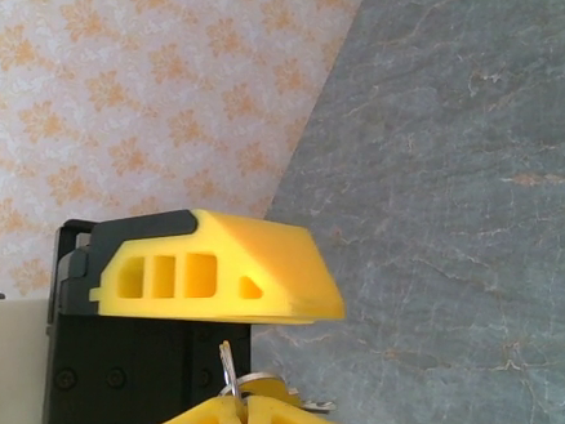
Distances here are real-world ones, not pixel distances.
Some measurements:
Distance, point 481,246 to point 22,159? 56.4 centimetres
From where this photo was taken, how far away is point 352,407? 52.7 centimetres
Quick one: depth of point 541,9? 51.4 centimetres
From the viewpoint of this shot, is point 22,159 under 30 centimetres away? (yes/no) no
Estimate the camera's range to point 561,295. 40.6 centimetres
